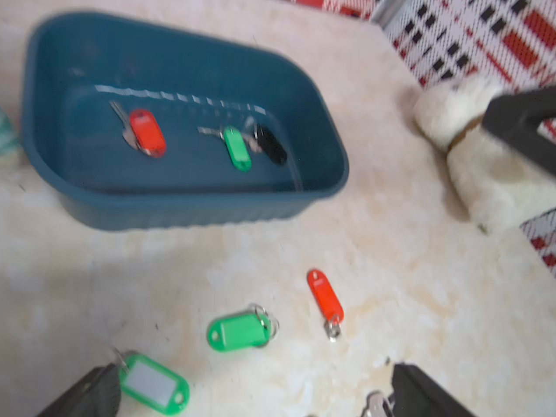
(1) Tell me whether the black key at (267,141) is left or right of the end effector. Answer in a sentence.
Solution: In the photo, the black key at (267,141) is found to the right of the gripper.
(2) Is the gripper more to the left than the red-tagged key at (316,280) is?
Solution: yes
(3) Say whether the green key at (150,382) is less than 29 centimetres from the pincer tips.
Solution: yes
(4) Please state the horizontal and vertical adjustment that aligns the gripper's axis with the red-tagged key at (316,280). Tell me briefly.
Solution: Go 6.0 centimetres to the right and 8.9 centimetres down.
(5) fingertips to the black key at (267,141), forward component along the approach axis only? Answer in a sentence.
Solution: Depth-wise, along the approach, the black key at (267,141) lies in front of the fingers by 26.6 centimetres.
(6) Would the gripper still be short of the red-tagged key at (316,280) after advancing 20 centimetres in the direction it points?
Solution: no
